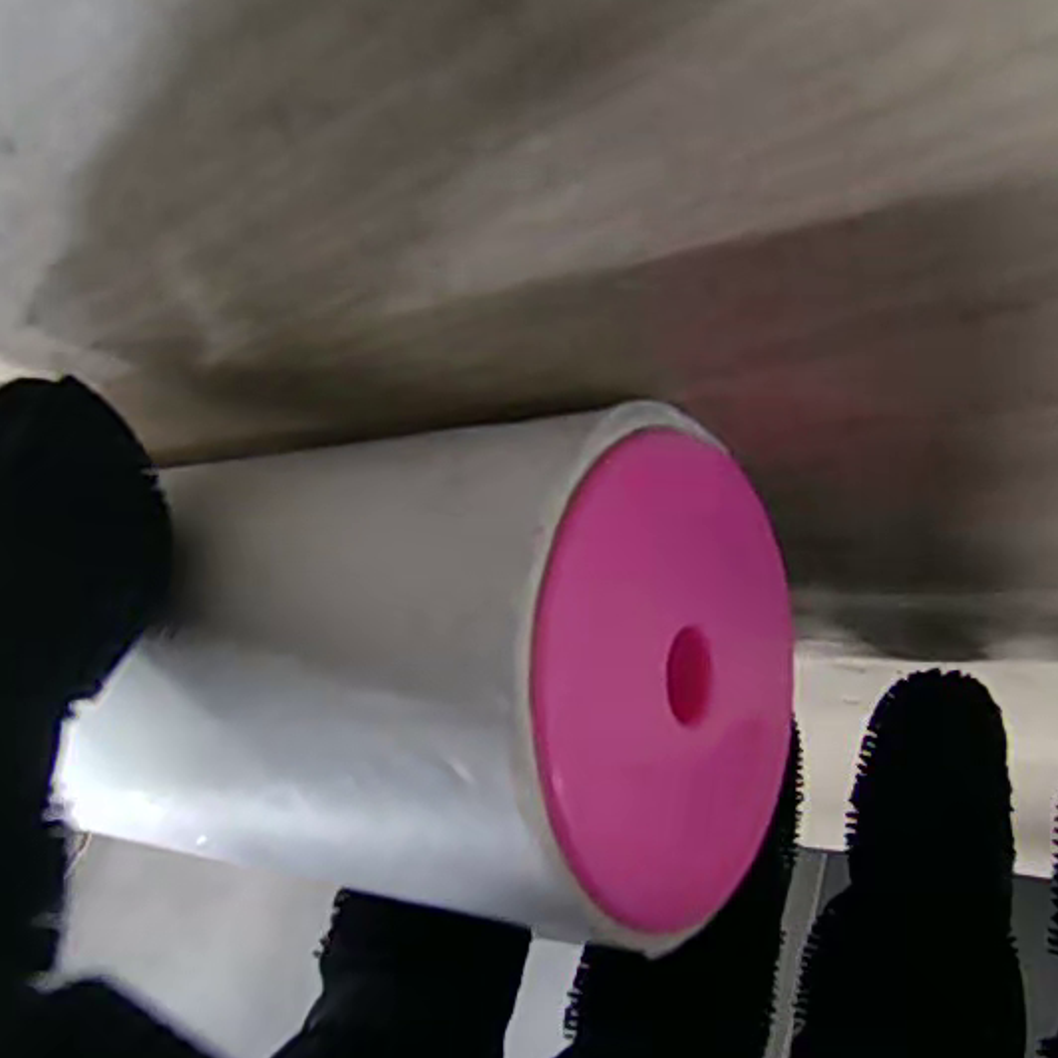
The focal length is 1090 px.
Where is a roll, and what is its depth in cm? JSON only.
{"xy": [452, 708], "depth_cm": 7.6}
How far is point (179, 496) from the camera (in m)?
0.101
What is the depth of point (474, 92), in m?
0.062
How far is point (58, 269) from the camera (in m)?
0.093
